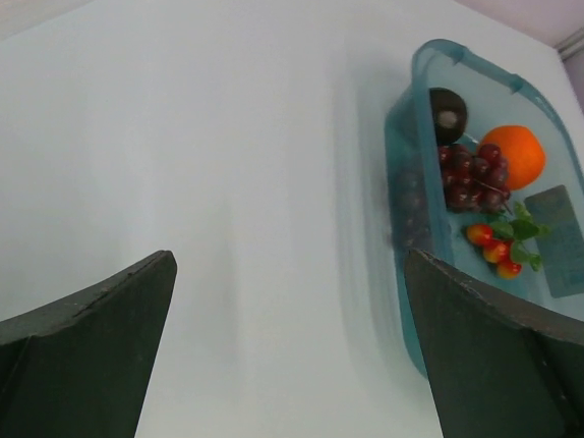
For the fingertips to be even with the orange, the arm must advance 257 mm.
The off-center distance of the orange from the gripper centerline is 260 mm right.
